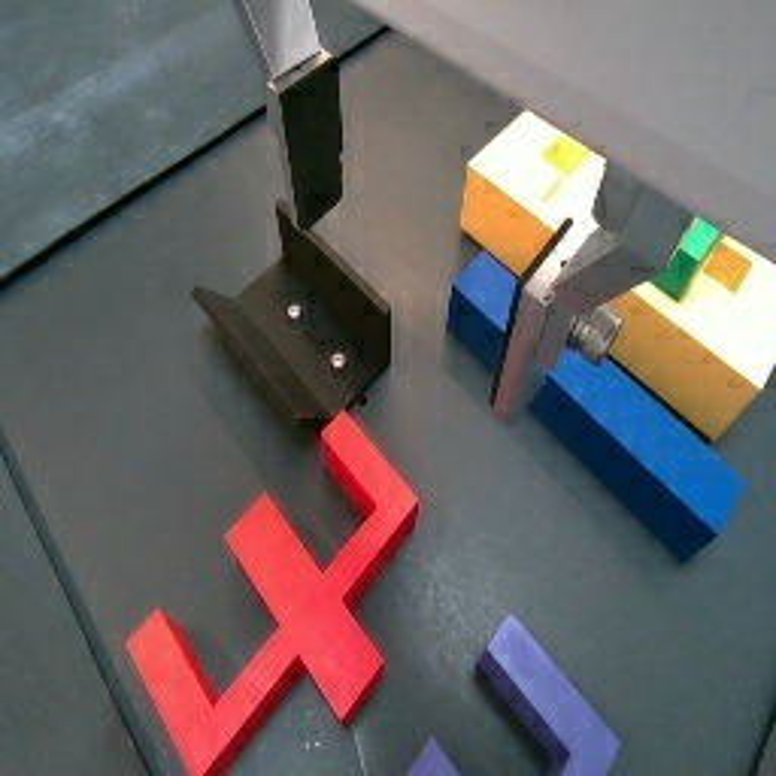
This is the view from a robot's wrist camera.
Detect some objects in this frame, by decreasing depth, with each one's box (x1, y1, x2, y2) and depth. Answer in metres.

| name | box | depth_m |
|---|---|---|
| yellow block | [461, 112, 603, 273] | 0.368 |
| black metal bracket | [194, 203, 391, 427] | 0.364 |
| green block | [652, 218, 721, 300] | 0.301 |
| yellow block | [612, 236, 776, 440] | 0.297 |
| blue rectangular block | [449, 252, 743, 561] | 0.278 |
| red plastic block | [127, 412, 418, 776] | 0.248 |
| purple plastic block | [479, 615, 618, 776] | 0.227 |

